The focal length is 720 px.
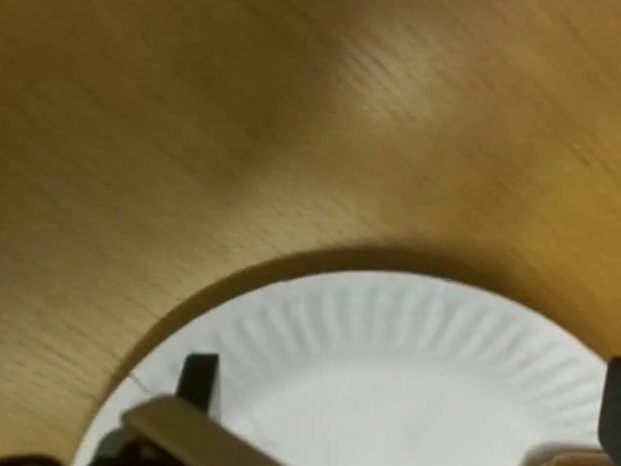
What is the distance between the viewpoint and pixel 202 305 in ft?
0.827

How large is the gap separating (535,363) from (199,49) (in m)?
0.156

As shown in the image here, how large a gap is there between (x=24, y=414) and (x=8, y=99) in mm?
116

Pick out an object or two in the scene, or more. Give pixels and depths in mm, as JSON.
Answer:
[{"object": "table", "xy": [41, 70], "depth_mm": 225}]

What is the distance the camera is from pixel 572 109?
0.238 meters

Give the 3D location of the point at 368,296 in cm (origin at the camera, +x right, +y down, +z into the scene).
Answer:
(1.9, 2.2, 24.3)

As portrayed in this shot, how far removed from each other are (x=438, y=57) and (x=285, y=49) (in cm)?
4.8

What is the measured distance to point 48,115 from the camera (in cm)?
22.9

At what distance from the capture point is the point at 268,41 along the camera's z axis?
0.227 m

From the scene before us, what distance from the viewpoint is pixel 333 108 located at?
0.234 m

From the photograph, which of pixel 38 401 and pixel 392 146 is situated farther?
pixel 38 401

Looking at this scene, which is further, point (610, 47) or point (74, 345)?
point (74, 345)

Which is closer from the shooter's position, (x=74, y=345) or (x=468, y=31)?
(x=468, y=31)

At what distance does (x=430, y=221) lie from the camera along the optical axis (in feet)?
0.810

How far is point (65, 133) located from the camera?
23.1 centimetres

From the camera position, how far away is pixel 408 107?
23.5 centimetres

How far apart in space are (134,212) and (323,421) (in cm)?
10.2

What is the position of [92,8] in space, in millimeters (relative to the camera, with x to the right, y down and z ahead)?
(-67, -68, 220)
